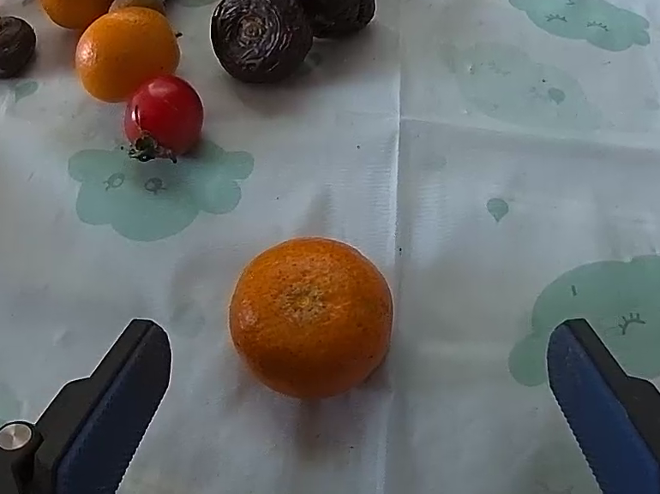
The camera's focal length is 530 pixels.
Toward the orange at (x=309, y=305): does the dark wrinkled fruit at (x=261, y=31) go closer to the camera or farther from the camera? Closer.
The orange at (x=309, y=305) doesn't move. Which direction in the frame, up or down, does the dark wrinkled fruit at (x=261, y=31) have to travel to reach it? Down.
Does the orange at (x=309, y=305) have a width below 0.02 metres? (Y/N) N.
